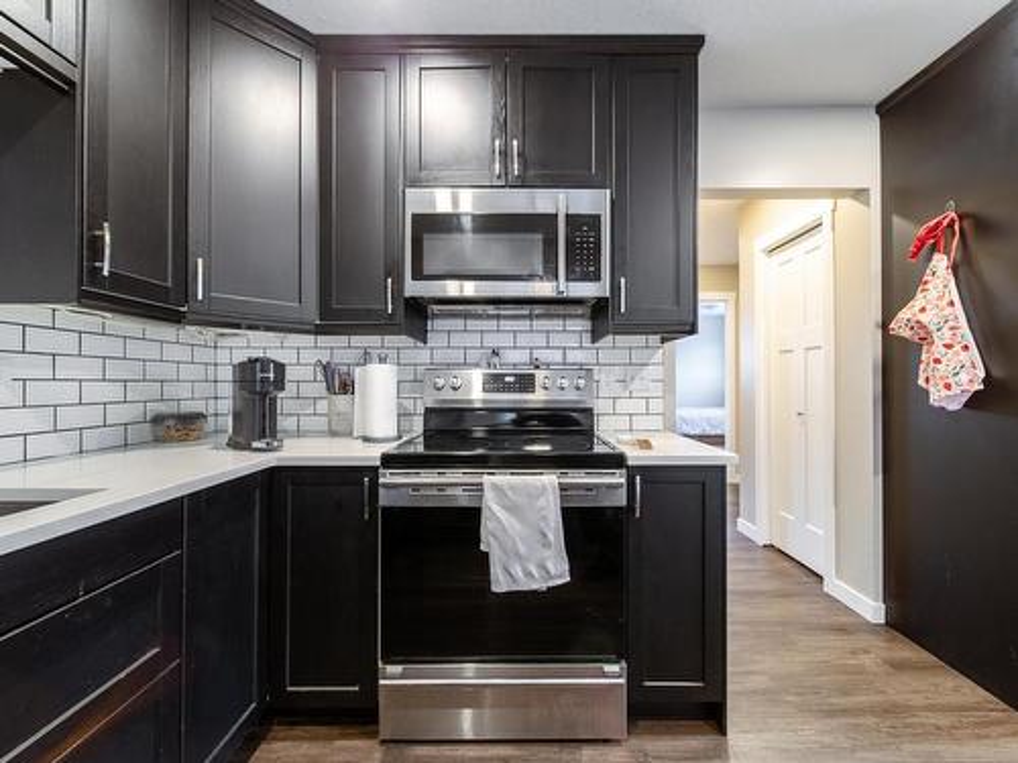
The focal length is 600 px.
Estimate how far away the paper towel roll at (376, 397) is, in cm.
226.6
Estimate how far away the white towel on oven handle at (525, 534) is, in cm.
184.6
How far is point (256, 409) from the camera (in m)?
2.031
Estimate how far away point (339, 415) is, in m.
2.504
